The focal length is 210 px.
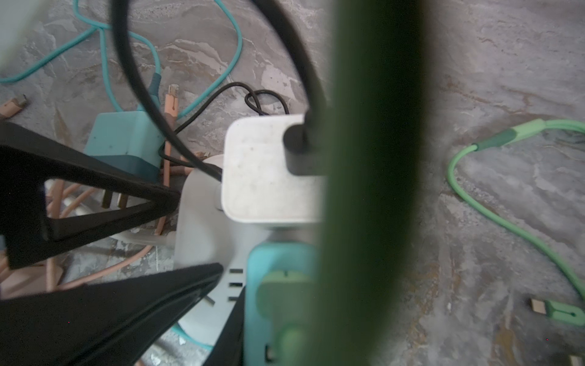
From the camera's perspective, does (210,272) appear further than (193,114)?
No

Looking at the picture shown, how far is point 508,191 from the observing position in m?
0.137

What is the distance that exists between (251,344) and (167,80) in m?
0.192

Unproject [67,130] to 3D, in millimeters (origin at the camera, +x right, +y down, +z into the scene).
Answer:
(-178, -38, 174)

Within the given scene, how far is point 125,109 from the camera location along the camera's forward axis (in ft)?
0.572

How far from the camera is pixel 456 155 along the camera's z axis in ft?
0.444

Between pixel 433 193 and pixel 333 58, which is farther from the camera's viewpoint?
pixel 333 58

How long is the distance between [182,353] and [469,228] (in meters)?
0.200

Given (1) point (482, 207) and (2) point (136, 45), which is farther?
(2) point (136, 45)

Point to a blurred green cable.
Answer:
(370, 190)

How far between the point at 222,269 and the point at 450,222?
14.7 cm

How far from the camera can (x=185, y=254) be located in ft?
0.374

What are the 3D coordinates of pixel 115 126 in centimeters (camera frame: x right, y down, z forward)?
(-10.8, -3.3, 13.7)

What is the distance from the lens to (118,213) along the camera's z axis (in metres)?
0.120

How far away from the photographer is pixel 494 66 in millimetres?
157

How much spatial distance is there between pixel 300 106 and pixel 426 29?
0.123 meters

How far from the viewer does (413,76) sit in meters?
0.160

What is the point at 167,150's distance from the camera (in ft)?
0.487
